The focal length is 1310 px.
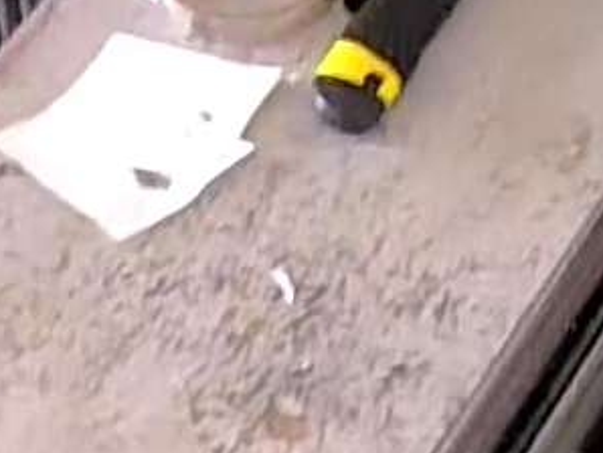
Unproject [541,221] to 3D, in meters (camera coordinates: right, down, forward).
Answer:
(0.104, -0.002, 0.568)

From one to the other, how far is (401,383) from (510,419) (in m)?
0.053

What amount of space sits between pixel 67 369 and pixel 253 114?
0.151 metres

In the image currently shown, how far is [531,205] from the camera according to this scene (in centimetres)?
57.5

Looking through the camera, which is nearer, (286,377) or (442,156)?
(286,377)

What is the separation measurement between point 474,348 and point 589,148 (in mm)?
119

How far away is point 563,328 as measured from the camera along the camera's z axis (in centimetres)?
51.2

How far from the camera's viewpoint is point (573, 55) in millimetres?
624

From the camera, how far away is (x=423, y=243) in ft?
1.860

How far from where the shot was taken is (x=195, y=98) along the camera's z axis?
0.626 metres

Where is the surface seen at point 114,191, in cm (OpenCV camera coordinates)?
(-8.2, -1.5, 59.0)

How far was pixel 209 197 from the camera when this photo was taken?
59.0cm

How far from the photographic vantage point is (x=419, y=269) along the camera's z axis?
0.559 m

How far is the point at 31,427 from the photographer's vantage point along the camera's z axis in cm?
52.8

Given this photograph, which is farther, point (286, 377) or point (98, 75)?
point (98, 75)

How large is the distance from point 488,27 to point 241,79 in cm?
12.1

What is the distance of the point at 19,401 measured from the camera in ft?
1.759

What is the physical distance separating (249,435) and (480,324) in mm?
106

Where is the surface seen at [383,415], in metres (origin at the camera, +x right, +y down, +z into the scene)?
(0.032, 0.075, 0.516)

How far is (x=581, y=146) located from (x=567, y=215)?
4.0 cm
